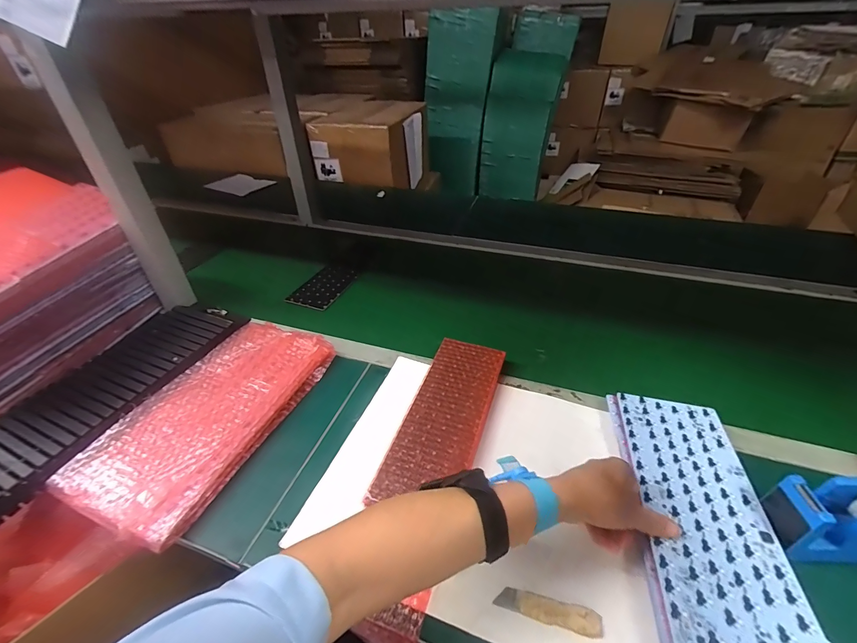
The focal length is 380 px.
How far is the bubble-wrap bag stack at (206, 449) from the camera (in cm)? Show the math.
Endpoints: (99, 524), (294, 332)
True size ≈ 37.3 cm
Apparent size = √((294 - 99)² + (524 - 332)²) = 274 px
Depth = focal length × true size / apparent size = 380 × 37.3 / 274 = 51.7 cm
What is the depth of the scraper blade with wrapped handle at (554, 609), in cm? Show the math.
Endpoints: (498, 594), (603, 627)
True size ≈ 9.9 cm
Apparent size = √((603 - 498)² + (627 - 594)²) = 110 px
Depth = focal length × true size / apparent size = 380 × 9.9 / 110 = 34.2 cm
